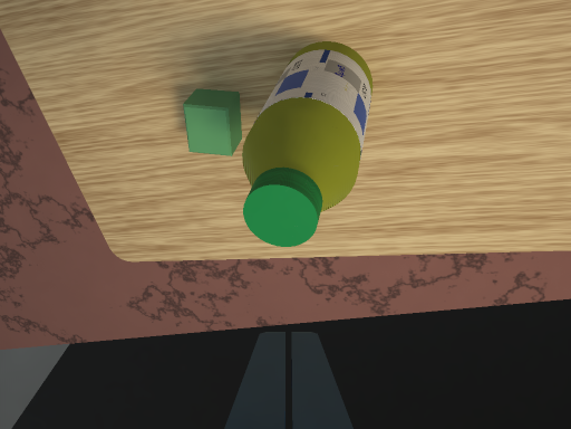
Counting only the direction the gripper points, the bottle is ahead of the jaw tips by 4.3 inches.
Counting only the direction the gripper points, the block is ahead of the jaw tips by 7.9 inches.
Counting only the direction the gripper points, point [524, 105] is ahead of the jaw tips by 7.5 inches.
